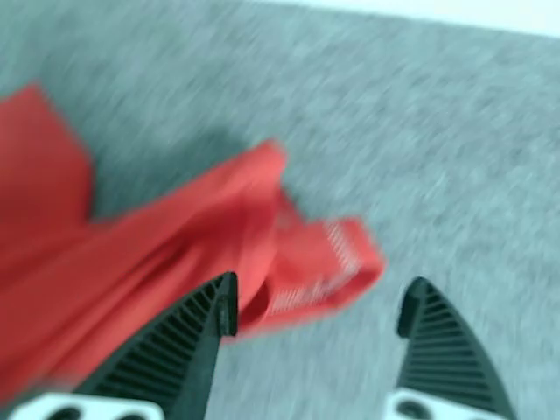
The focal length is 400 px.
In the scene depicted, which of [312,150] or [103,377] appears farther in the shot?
[312,150]

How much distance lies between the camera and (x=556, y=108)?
0.261m

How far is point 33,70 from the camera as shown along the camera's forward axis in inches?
9.70

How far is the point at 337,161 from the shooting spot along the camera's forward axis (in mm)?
246

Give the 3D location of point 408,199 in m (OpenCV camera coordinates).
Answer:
(0.082, -0.004, 0.244)

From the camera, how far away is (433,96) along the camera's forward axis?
0.258m

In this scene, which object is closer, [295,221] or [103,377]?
[103,377]

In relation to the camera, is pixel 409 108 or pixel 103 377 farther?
pixel 409 108

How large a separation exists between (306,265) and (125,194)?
11.4cm

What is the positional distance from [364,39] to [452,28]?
61 mm

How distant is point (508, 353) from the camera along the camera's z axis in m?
0.231

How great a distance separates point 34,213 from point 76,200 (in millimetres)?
22

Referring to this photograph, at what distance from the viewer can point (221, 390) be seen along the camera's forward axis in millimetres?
218

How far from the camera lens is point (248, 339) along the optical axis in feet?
0.733

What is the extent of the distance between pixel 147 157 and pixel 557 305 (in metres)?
0.262

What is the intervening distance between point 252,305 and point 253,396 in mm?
52

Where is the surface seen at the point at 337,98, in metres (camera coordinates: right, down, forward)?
(0.040, -0.069, 0.254)

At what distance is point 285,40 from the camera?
25.9 cm

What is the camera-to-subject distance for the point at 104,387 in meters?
0.078

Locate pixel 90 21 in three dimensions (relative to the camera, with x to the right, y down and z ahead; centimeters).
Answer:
(-11.7, -11.8, 25.5)
